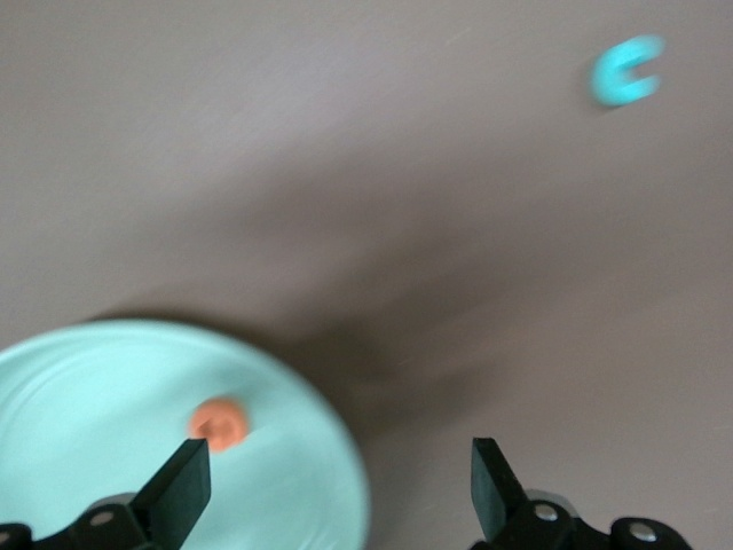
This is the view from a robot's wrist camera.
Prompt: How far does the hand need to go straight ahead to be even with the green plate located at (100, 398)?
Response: Roughly 4cm.

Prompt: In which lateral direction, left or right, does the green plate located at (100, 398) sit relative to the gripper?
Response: Confirmed: left.

